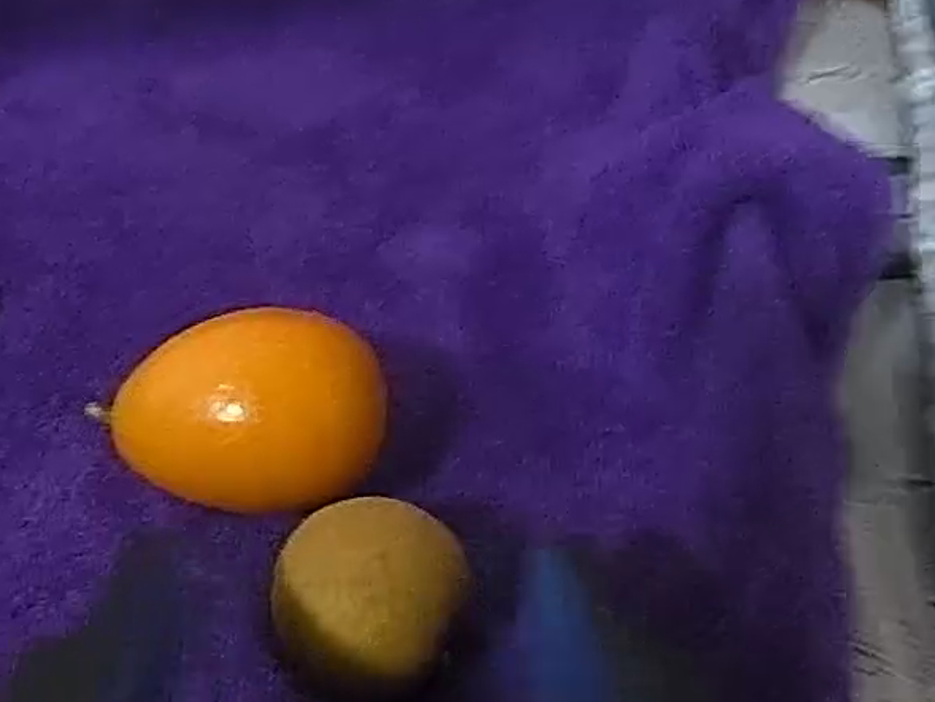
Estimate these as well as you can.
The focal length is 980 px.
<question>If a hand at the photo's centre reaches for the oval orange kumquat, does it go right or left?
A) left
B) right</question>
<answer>A) left</answer>
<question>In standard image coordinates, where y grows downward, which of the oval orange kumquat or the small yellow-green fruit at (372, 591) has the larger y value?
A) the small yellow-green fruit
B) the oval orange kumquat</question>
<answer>A) the small yellow-green fruit</answer>
